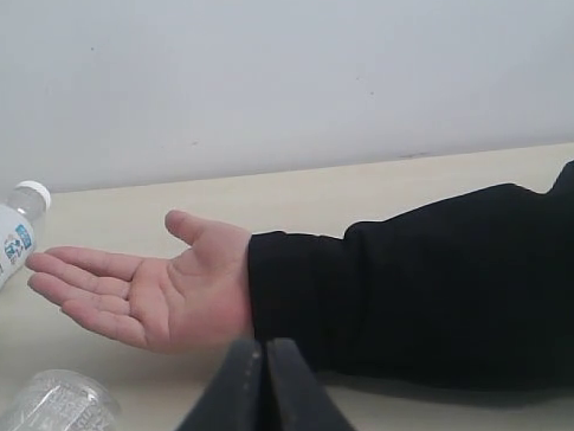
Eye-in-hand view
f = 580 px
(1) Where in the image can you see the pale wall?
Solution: (262, 52)
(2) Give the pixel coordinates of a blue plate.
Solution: I don't see the blue plate anywhere in the frame.
